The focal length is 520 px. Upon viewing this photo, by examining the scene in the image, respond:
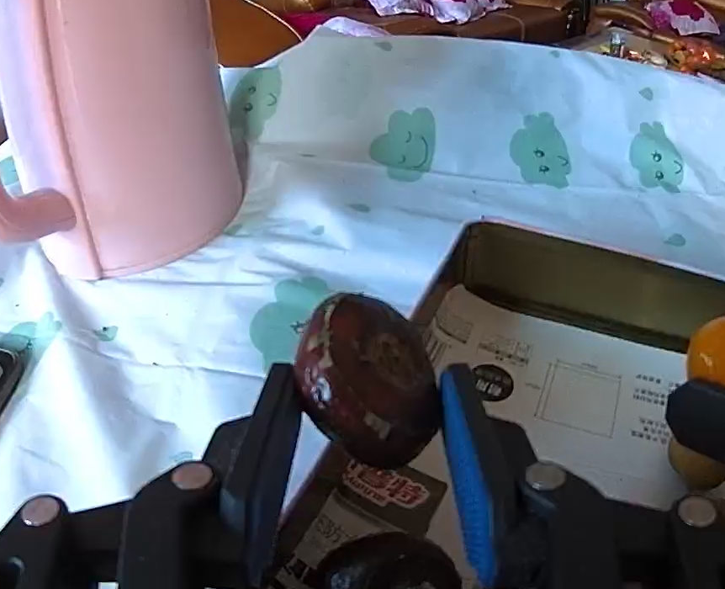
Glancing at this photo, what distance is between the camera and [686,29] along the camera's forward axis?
2537 mm

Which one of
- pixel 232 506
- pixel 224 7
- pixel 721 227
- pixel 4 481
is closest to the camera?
pixel 232 506

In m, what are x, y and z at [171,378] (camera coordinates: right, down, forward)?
(-0.079, 0.036, 0.202)

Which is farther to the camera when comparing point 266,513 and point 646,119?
point 646,119

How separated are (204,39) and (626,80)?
1.007ft

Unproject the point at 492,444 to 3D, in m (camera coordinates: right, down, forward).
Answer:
(0.023, 0.028, 0.089)

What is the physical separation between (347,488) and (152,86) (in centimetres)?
20.1

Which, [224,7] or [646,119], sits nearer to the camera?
[646,119]

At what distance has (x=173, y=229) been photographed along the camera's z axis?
10.35 inches

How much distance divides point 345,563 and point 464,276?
0.478 feet

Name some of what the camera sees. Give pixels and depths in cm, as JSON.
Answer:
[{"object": "tall pink kettle", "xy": [90, 61], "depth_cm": 19.4}, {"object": "metal tray", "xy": [602, 262], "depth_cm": 19.7}, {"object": "dark brown passion fruit", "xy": [368, 380], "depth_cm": 10.9}]

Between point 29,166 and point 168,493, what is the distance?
21.8 centimetres

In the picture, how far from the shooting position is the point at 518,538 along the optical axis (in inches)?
2.84

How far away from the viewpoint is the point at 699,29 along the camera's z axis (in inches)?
98.42

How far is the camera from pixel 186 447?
17.7cm

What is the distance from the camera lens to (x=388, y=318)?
0.12 m

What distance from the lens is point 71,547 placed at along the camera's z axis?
2.58 inches

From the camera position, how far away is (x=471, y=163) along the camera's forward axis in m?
0.33
